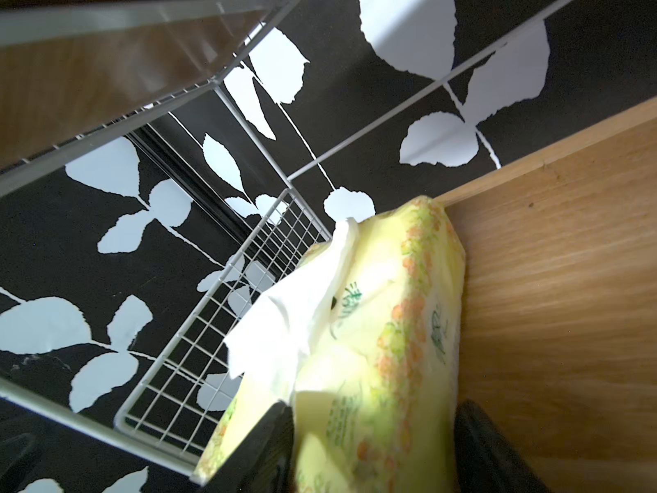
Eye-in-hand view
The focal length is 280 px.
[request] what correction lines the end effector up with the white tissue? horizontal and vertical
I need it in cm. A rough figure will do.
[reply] left: 4, then up: 0
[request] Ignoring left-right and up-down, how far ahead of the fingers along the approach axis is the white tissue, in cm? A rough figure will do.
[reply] 3
